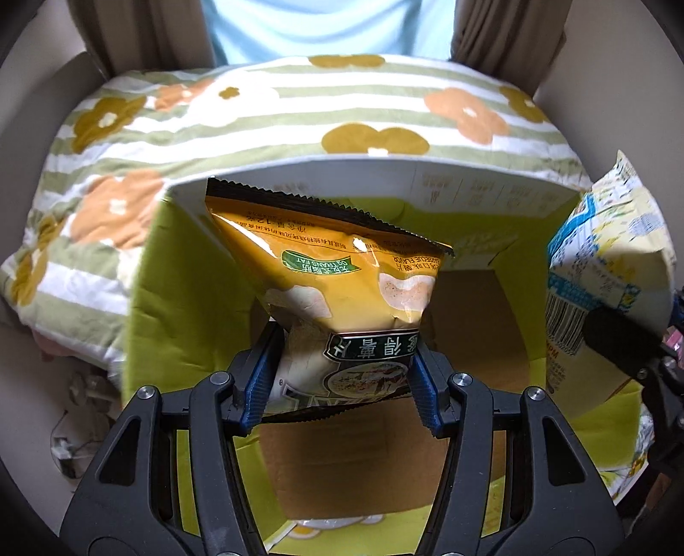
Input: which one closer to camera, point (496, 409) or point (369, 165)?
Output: Point (496, 409).
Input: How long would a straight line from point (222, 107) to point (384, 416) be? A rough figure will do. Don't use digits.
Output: Thirty-three inches.
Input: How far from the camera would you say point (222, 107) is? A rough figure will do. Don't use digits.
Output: Twenty-five inches.
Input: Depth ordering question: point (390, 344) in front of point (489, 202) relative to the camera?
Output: Yes.
